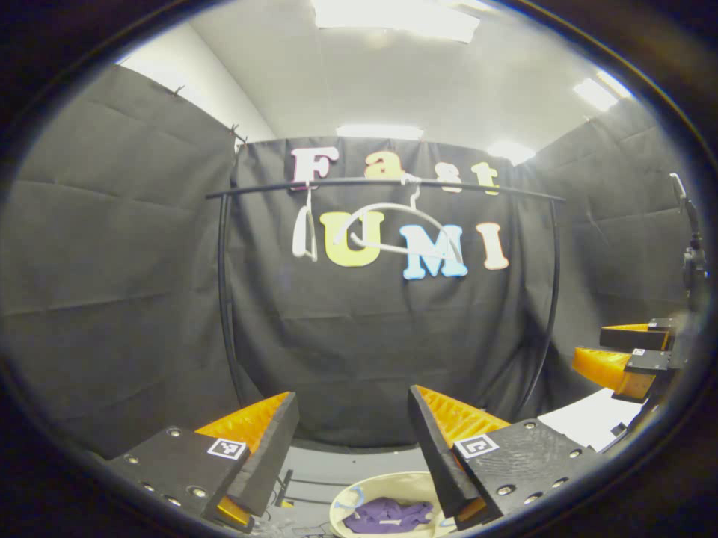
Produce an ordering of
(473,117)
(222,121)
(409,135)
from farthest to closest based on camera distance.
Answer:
(409,135) → (473,117) → (222,121)

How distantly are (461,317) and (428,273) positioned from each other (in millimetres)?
293

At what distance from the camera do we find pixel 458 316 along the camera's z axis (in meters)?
1.035

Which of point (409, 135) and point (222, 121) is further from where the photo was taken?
point (409, 135)

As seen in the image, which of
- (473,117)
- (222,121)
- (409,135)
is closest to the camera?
(222,121)

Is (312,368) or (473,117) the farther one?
(473,117)

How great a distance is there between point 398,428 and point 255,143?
1.870m

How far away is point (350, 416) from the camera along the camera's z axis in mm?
1008

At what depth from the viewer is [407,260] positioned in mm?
1081

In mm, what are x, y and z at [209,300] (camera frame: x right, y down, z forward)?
(-652, 154, 894)

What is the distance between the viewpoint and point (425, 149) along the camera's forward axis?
1182 mm

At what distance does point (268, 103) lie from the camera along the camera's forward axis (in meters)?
1.689

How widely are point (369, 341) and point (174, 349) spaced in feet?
2.720

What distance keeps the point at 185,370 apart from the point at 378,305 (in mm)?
895

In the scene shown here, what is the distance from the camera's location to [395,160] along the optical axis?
3.851 ft

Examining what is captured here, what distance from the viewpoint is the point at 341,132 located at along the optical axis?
7.198 ft

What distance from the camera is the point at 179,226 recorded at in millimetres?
722

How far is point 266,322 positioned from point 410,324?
2.143ft

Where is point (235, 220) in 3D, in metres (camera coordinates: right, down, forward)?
(-0.569, -0.261, 0.978)

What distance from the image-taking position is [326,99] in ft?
5.738

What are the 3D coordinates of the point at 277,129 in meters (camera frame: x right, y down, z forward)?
(-0.917, -1.849, 2.215)

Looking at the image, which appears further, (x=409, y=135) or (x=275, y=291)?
(x=409, y=135)

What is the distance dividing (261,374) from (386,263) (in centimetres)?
86.1
